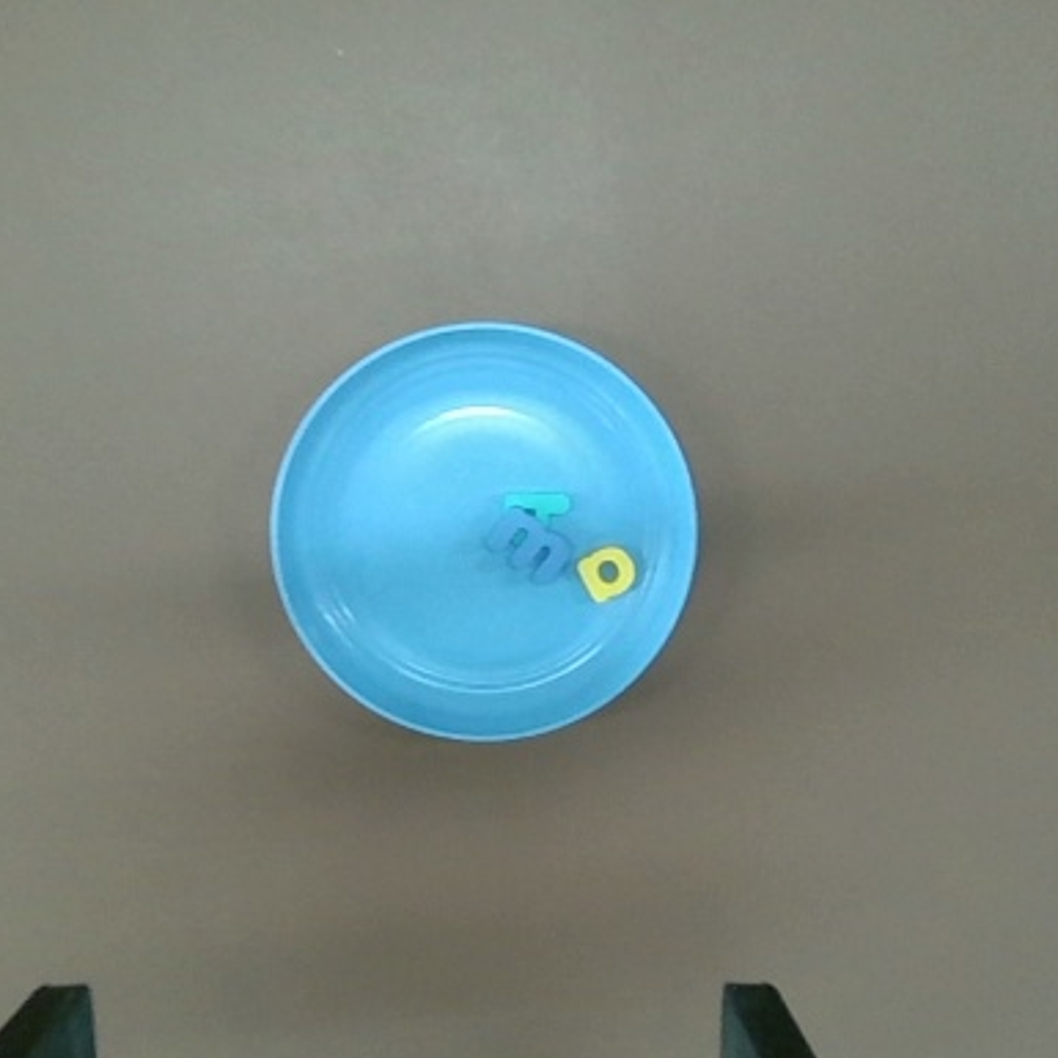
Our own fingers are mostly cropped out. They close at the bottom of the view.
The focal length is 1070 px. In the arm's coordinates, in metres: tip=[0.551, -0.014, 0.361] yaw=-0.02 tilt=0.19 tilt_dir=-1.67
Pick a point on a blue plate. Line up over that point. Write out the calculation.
Blue plate: pixel (485, 518)
Going straight down, the gripper lands at: (467, 531)
Gap right in the picture ≈ 0.009 m
Gap up in the picture ≈ 0.006 m
Picture right, in the arm's axes = (cos(yaw), sin(yaw)) = (cos(-0.02), sin(-0.02)) = (1.000, -0.020)
Picture up, in the arm's axes = (-sin(yaw), cos(yaw)) = (0.020, 1.000)
Move = gap right × picture right + gap up × picture up = 0.009 × (1.000, -0.020) + 0.006 × (0.020, 1.000) = (0.009, 0.006) m
New position = tip + move = (0.551, -0.014) + (0.009, 0.006) = (0.560, -0.008) m
Distance to move = √(0.009² + 0.006²) = 0.011 m
Already lined up (within 0.02 m)? 0.011 < 0.02, so yes
